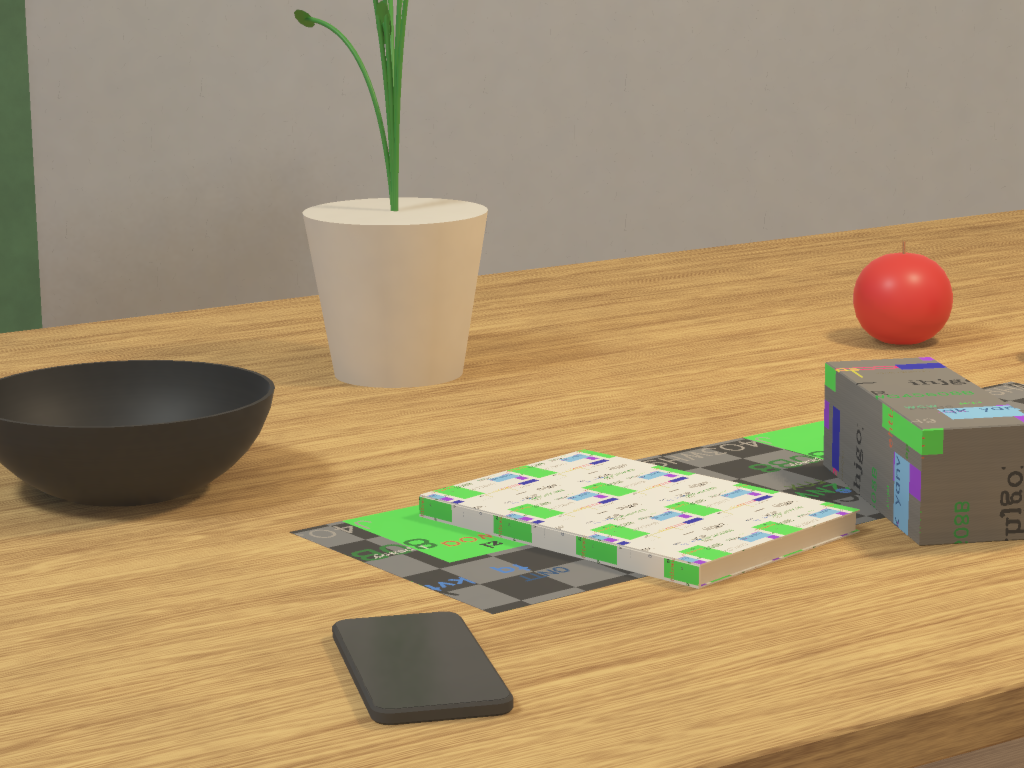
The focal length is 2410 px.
### distance from camera to the phone near 420,668 (cm)?
121

### distance from camera to the box near 926,449 (cm)?
142

### distance from camera to the bowl near 129,450 (cm)?
148

